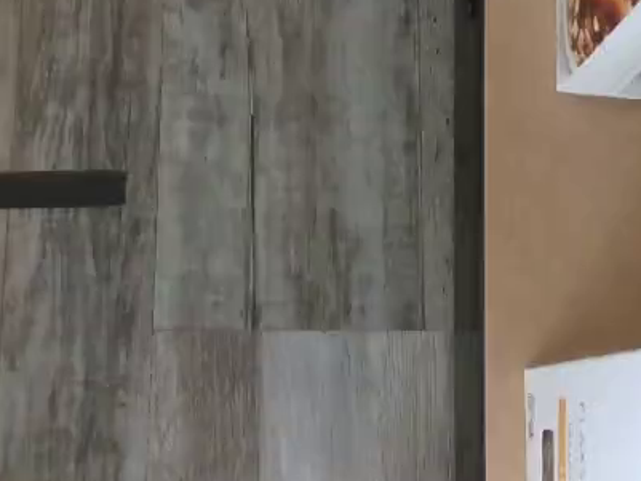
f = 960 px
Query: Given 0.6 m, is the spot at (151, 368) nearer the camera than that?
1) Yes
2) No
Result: 1)
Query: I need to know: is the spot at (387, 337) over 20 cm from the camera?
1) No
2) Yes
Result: 2)
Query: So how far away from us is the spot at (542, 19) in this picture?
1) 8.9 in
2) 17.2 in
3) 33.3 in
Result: 2)
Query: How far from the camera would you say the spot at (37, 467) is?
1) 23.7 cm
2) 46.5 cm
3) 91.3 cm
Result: 2)
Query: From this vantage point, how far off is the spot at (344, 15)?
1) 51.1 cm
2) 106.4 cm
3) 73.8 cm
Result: 1)
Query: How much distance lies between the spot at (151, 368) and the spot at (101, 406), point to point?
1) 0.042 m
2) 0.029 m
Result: 2)
